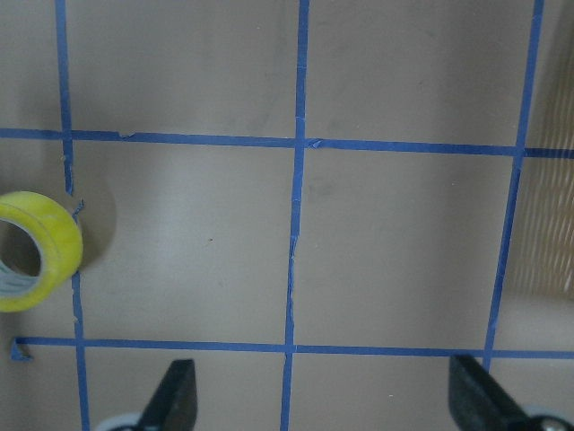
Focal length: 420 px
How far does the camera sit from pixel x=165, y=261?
Approximately 46.9 cm

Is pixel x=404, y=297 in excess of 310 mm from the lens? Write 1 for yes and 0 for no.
1

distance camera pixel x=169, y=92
Approximately 43.0 cm

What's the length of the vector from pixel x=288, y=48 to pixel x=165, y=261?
Approximately 26.5 cm

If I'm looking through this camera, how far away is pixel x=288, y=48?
Approximately 42.3 cm

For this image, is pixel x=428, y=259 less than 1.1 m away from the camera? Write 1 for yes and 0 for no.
1

